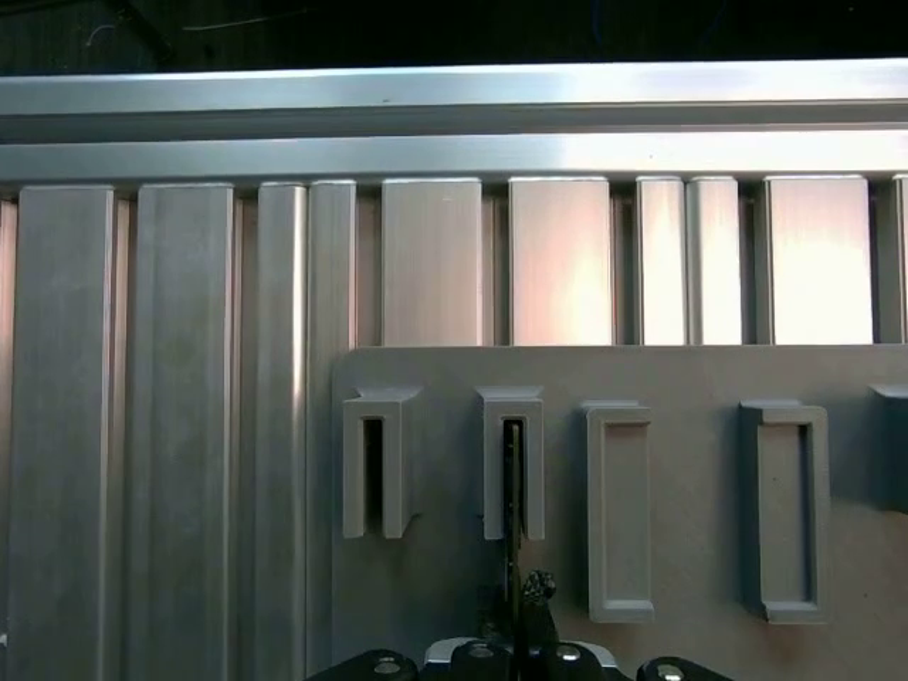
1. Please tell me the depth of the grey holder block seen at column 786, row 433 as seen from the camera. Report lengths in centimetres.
15.6cm
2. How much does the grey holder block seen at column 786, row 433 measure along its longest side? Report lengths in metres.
0.061m
